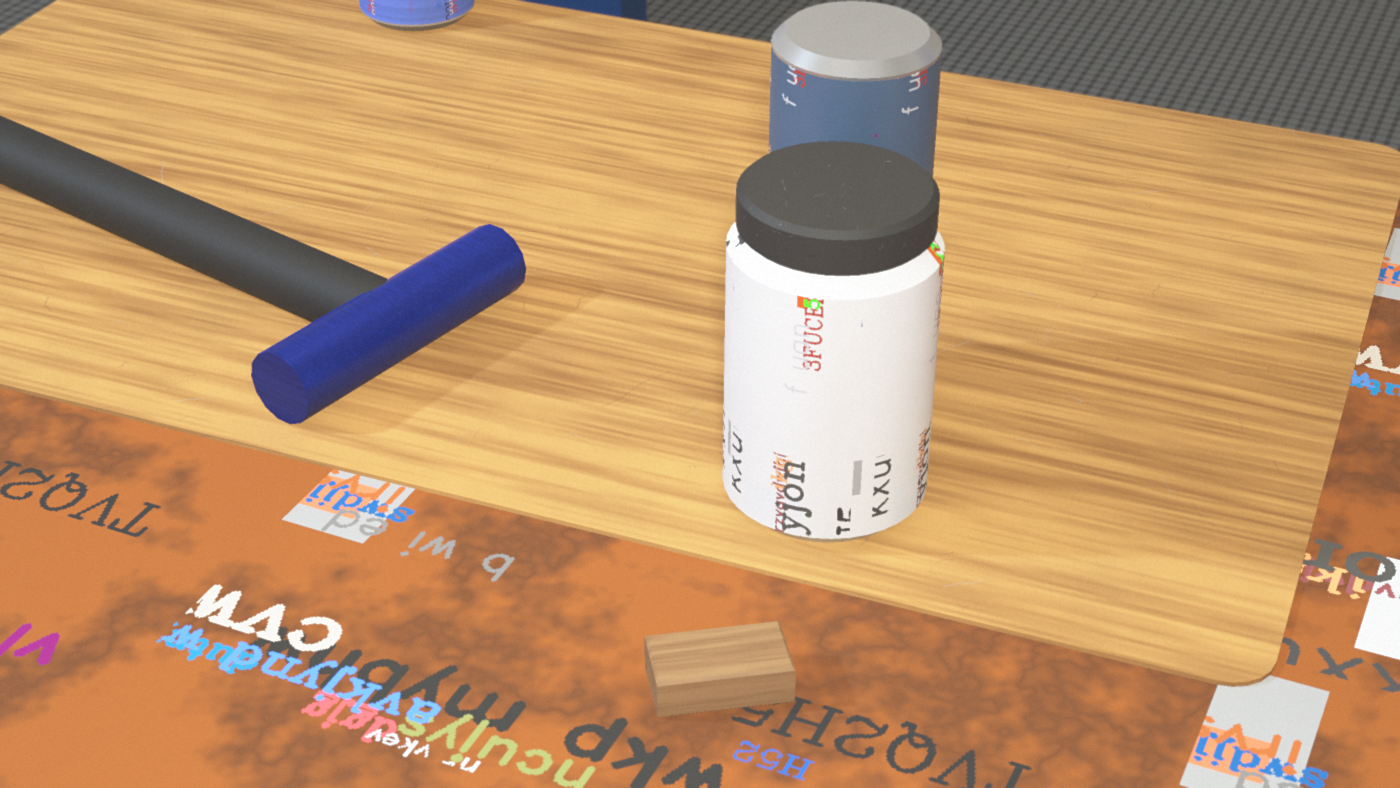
dist the jar at (831, 339) to the block at (719, 669)? Answer: My estimate is 10.1 cm.
Of the block at (719, 669) and the hammer at (276, 271), which one is farther from the camera? Answer: The hammer.
how far away is the jar at (831, 339) from the camera in this shot Answer: The jar at (831, 339) sits about 63.7 cm away.
How far from the camera would you say the spot at (132, 637) is? Answer: Approximately 64.6 cm.
closer to camera: the spot at (1244, 571) or the spot at (1018, 341)? Answer: the spot at (1244, 571)
